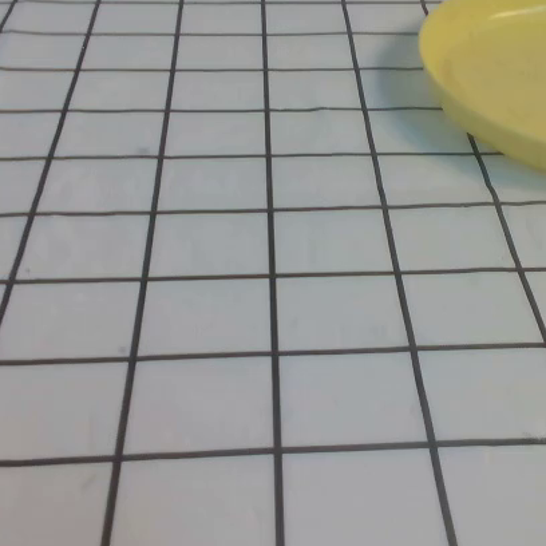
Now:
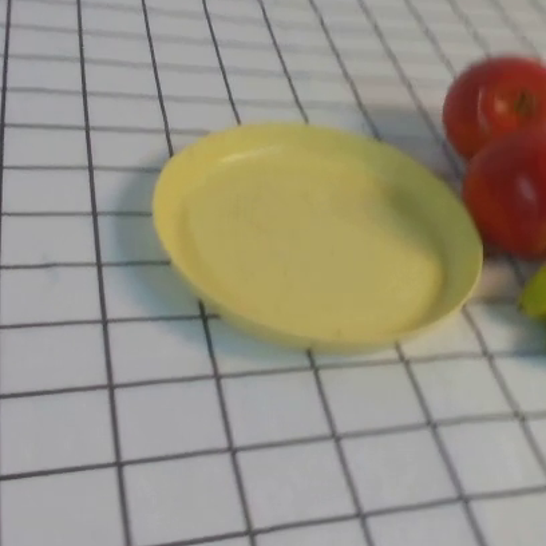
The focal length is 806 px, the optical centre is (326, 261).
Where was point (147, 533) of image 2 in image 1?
[433, 335]
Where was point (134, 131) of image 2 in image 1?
[390, 3]
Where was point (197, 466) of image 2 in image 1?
[483, 280]
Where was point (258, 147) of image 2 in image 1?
[523, 8]
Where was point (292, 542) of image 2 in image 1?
out of view
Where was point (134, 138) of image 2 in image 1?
[390, 8]
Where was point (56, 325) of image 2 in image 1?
[326, 157]
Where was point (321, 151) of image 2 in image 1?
out of view
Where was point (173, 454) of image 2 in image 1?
[455, 269]
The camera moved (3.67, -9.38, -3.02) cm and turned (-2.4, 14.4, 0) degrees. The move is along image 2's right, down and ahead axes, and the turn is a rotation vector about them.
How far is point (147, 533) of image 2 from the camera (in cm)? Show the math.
Same point in image 1: (433, 335)
Lens distortion: small
Corrected for the turn = (433, 335) rotated by (2.4, -14.4, 0) degrees = (229, 301)
Disparity in y = 301 - 533 = -232 px
Pixels from centre = 301 - 261 = 40 px
Depth = (focal length * move down - pixels from centre * move ahead) / disparity = (806 * (-9.38) - 40 * (-3.02)) / (-232) = (-7560.28 - (-120.8)) / (-232) = -7439.48 / (-232) = 32.1 cm
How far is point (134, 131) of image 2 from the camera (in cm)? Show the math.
Same point in image 1: (390, 3)
Lens distortion: small
Corrected for the turn = (390, 3) rotated by (2.4, -14.4, 0) degrees = (185, -38)
Disparity in y = -38 - 131 = -169 px
Pixels from centre = -38 - 261 = -299 px
Depth = (focal length * move down - pixels from centre * move ahead) / disparity = (806 * (-9.38) - (-299) * (-3.02)) / (-169) = (-7560.28 - 902.98) / (-169) = -8463.26 / (-169) = 50.1 cm
